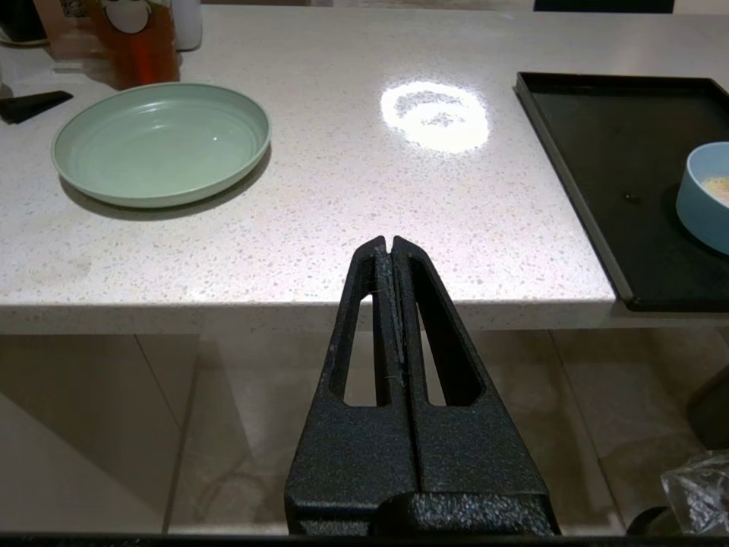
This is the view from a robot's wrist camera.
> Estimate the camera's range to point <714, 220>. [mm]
Looking through the camera, point <714, 220> is about 404 mm away.
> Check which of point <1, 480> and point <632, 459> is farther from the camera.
Between point <1, 480> and point <632, 459>, the greater distance from the camera belongs to point <632, 459>.
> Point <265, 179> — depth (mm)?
Point <265, 179> has a depth from the camera of 469 mm.
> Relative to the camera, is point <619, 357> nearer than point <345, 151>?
No.
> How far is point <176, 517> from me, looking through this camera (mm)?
Seen from the camera, point <176, 517> lies at a depth of 1052 mm.
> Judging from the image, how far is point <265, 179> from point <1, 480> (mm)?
The distance of point <265, 179> from point <1, 480> is about 397 mm.
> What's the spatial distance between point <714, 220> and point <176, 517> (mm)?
The 3D distance between point <714, 220> and point <176, 517> comes to 1107 mm.
